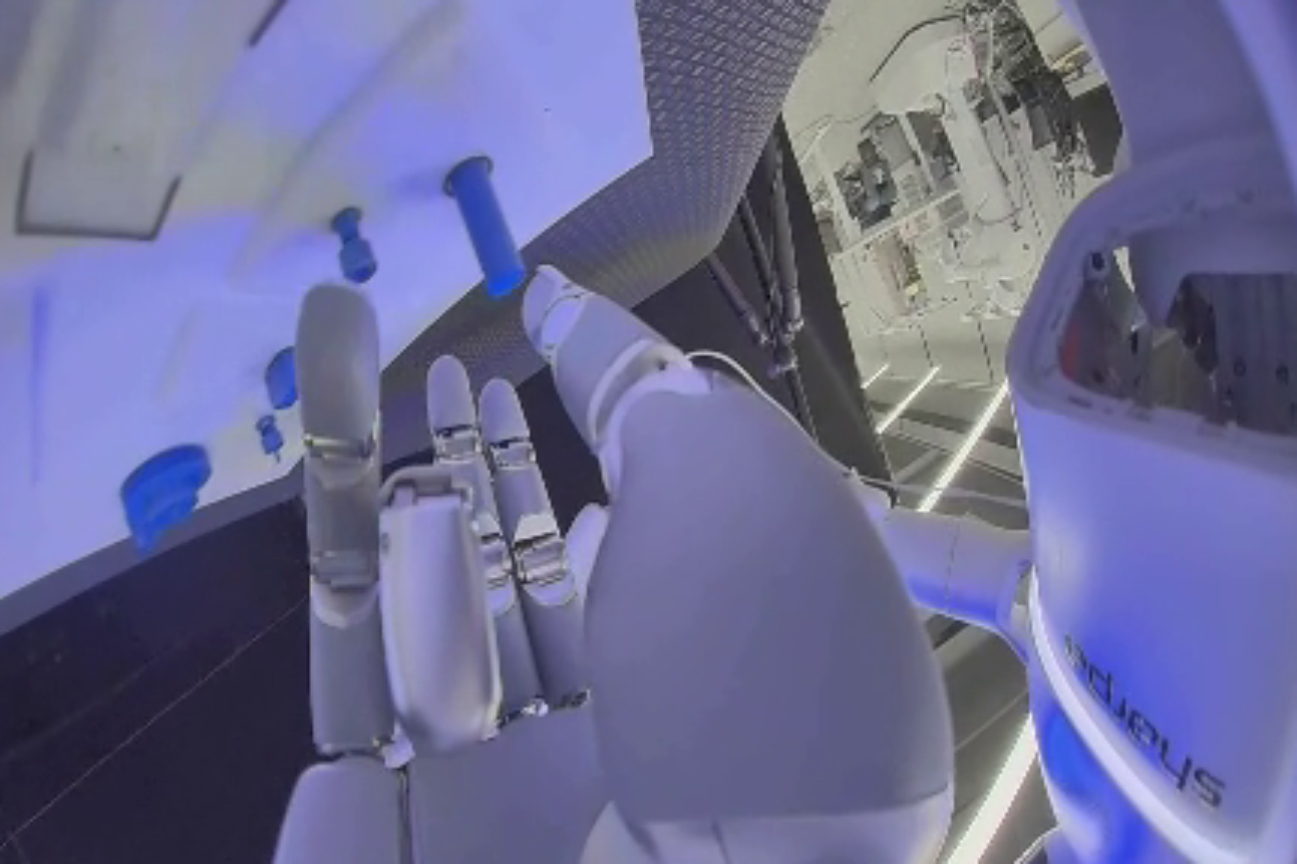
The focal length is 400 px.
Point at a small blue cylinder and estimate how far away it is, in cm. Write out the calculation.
Position in the image: (498, 254)
Endpoints: (463, 163), (508, 294)
Apparent span = √((508 - 463)² + (294 - 163)²) = 139 px
True span ≈ 4.7 cm
Distance = focal length × true span / apparent span = 400 × 4.7 / 139 = 13.5 cm
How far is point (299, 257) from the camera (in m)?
0.12
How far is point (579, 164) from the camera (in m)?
0.19
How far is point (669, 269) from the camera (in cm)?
54.1
